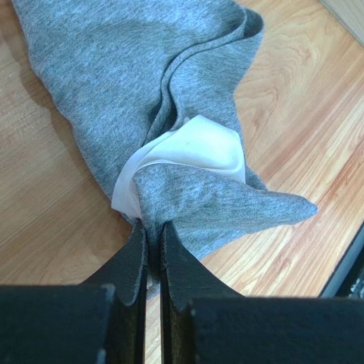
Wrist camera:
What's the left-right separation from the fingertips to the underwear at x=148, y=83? left 3 mm
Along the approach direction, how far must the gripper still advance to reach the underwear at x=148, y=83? 40 mm
